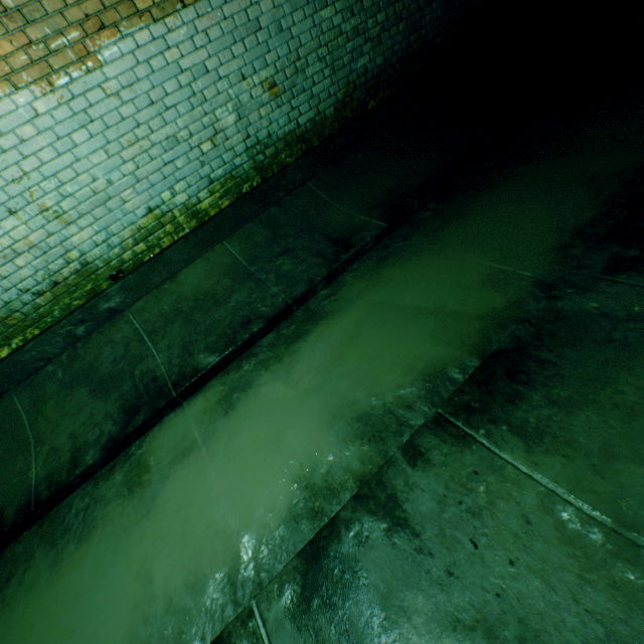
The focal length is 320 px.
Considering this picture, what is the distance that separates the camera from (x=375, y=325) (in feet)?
8.23

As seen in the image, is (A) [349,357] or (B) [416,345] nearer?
(B) [416,345]

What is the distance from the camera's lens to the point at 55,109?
266 cm

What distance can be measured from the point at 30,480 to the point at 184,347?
1.55 meters

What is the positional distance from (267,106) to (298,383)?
3.09 metres

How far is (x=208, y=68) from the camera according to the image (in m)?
3.12

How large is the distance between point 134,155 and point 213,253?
1135 mm

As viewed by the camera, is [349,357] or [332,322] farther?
[332,322]

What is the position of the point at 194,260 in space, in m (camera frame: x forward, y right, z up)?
(3.61, -1.43, 0.69)

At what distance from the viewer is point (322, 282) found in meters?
3.07

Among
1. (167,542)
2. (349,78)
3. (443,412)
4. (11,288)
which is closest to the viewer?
(443,412)

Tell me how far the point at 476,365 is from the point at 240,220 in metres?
3.00

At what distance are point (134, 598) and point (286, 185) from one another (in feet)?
12.7

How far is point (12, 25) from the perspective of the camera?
7.75 feet

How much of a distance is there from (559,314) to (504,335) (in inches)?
12.2

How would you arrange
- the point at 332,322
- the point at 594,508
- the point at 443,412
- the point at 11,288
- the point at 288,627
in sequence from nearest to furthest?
1. the point at 594,508
2. the point at 288,627
3. the point at 443,412
4. the point at 332,322
5. the point at 11,288

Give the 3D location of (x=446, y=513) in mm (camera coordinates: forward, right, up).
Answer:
(1379, 532, -821)

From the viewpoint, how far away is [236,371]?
9.09ft

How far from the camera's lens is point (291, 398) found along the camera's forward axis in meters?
2.33

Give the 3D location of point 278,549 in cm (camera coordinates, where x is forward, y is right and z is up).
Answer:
(167, -23, -119)

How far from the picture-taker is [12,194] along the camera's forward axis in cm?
273

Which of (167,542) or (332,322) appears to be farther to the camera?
(332,322)

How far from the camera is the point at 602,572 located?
3.38 ft
